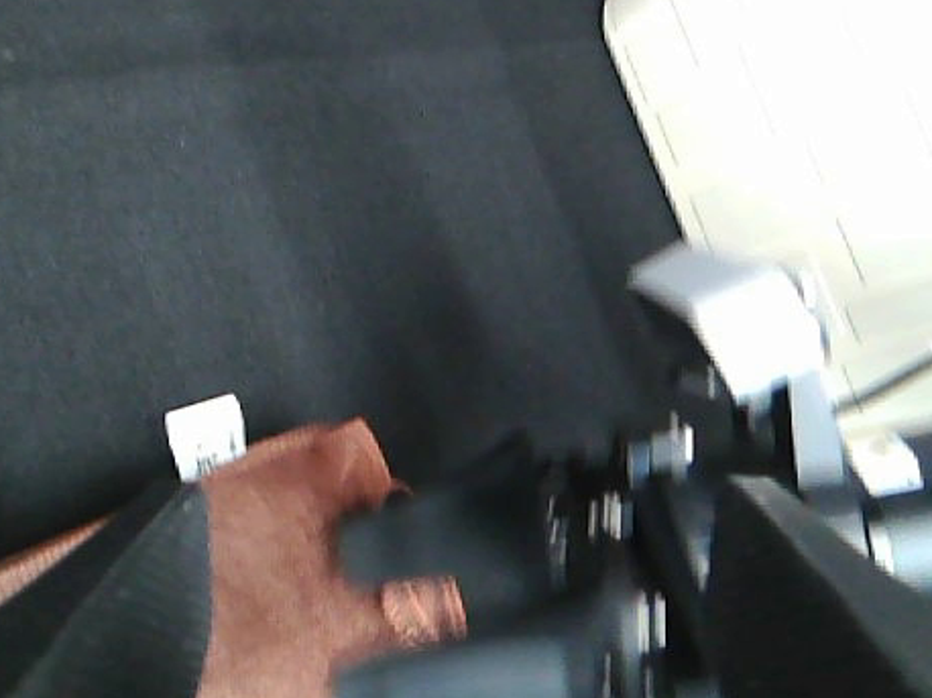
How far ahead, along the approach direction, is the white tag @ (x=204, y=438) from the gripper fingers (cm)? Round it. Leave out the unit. 20
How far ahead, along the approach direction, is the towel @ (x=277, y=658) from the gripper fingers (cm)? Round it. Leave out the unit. 17
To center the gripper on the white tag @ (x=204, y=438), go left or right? left
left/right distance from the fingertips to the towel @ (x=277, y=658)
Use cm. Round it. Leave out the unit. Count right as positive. -6
